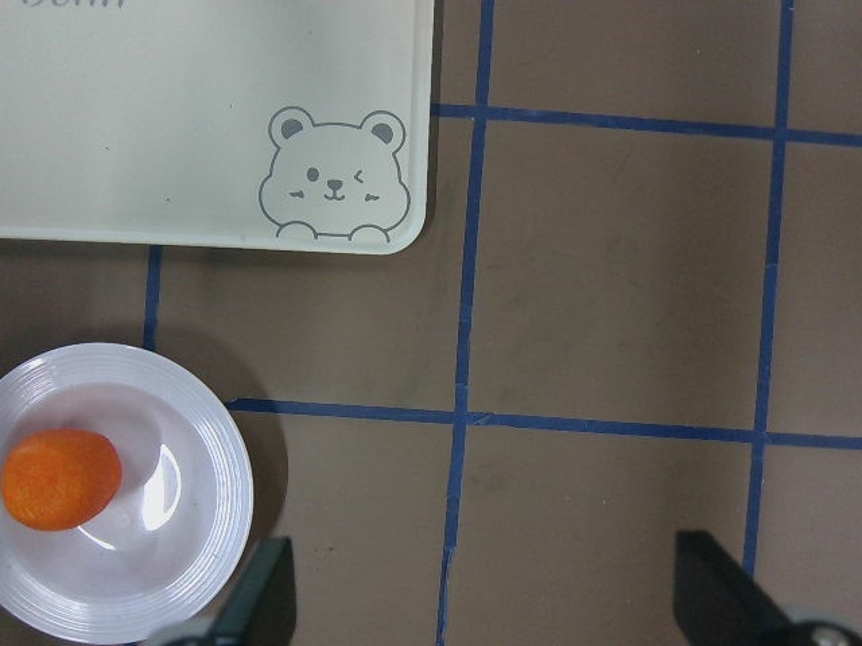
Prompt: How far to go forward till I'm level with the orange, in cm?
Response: 26 cm

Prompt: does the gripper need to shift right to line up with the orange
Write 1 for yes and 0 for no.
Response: 0

